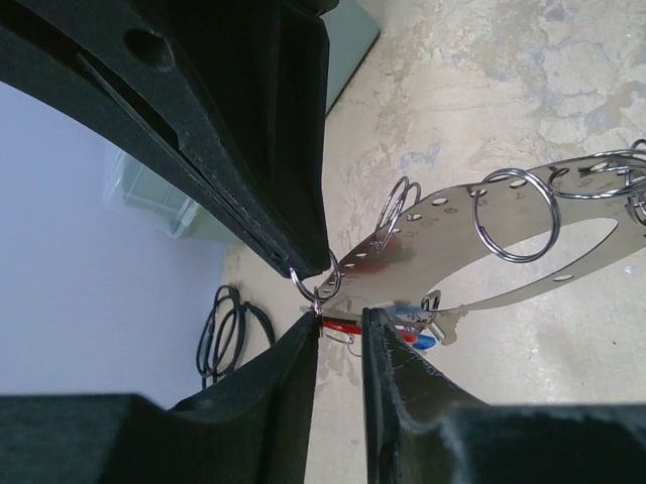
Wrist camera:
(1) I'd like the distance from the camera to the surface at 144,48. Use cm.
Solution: 9 cm.
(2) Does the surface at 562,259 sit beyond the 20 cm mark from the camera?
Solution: Yes.
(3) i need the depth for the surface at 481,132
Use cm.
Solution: 40 cm.
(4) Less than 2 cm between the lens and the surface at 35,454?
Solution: No.
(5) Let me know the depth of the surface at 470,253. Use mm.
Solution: 137 mm.
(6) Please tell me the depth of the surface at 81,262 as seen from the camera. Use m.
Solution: 0.68 m.
